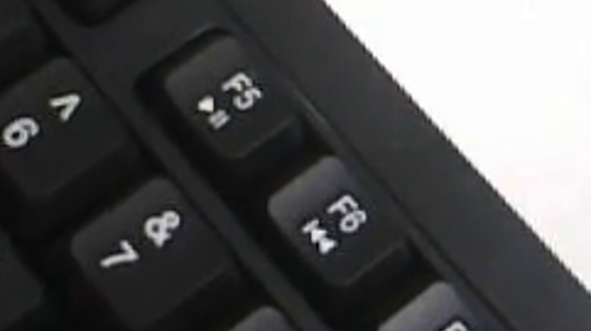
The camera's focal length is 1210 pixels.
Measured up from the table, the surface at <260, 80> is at 1 inch.
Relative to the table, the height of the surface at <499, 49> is 0 inches.
